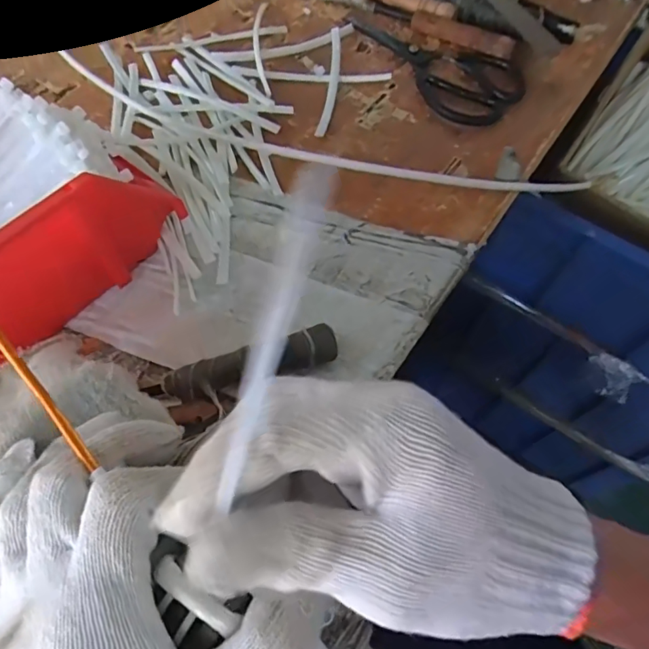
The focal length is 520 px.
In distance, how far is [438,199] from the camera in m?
0.503

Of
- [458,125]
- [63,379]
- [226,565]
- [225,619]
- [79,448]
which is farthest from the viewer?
[458,125]

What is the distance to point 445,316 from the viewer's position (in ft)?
3.295

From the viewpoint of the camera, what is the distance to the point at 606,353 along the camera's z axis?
2.413 feet

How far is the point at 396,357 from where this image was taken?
417mm

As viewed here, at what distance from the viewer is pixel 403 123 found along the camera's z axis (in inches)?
22.03

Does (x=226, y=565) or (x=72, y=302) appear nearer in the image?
(x=226, y=565)

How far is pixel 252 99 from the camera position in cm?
55.8

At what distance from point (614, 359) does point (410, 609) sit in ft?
2.284

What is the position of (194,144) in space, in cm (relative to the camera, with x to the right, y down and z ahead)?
(-13.1, -18.1, 51.8)

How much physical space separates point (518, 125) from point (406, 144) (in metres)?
0.130

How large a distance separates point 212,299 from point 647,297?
0.524m

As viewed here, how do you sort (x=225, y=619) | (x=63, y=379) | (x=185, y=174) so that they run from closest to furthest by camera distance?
(x=225, y=619) → (x=63, y=379) → (x=185, y=174)

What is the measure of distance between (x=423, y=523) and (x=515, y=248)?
0.621 m

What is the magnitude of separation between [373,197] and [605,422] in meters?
0.663

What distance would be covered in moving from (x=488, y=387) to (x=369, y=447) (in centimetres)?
94.7

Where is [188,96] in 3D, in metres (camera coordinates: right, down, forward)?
(-0.148, -0.248, 0.560)

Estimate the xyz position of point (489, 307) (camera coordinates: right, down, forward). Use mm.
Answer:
(280, -29, 875)

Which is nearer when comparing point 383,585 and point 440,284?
point 383,585

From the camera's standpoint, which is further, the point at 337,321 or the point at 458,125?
the point at 458,125

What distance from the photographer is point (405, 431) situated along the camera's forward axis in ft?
0.544

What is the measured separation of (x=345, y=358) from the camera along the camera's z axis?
412mm

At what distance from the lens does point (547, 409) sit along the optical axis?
972 millimetres
